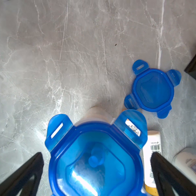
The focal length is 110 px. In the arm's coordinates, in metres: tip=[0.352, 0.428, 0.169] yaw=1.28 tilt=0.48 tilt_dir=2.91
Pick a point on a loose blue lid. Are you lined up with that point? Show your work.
Loose blue lid: pixel (154, 88)
Where the gripper would land: (97, 158)
Offset right in the image ≈ 0.115 m
Offset up in the image ≈ 0.067 m
Image right, in the arm's axes = (cos(yaw), sin(yaw)) = (cos(1.28), sin(1.28)) = (0.287, 0.958)
Image up, in the arm's axes = (-sin(yaw), cos(yaw)) = (-0.958, 0.287)
Move = offset right · image right + offset up · image up = 0.115 · (0.287, 0.958) + 0.067 · (-0.958, 0.287) = (-0.031, 0.129) m
New position = tip + move = (0.352, 0.428) + (-0.031, 0.129) = (0.321, 0.557) m
Length of the move = √((-0.031)² + 0.129²) = 0.133 m
Lined up (within 0.02 m)? 0.133 ≥ 0.02, so no
